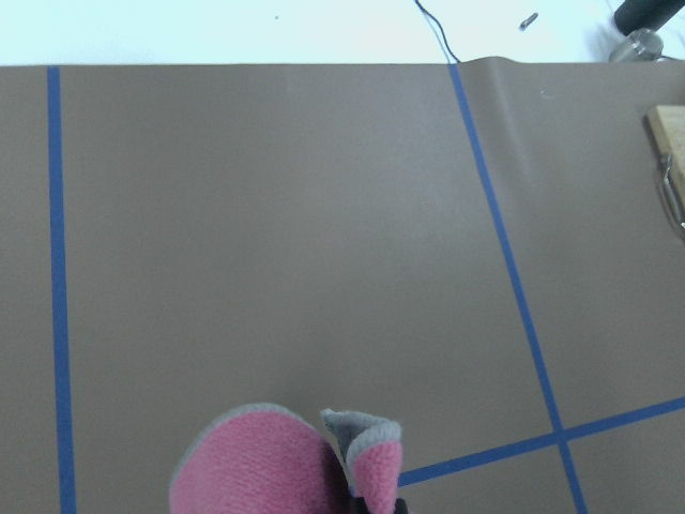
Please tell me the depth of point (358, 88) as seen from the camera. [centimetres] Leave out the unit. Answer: 47.6
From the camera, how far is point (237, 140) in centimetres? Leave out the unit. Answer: 43.1
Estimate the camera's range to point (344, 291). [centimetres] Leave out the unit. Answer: 41.5
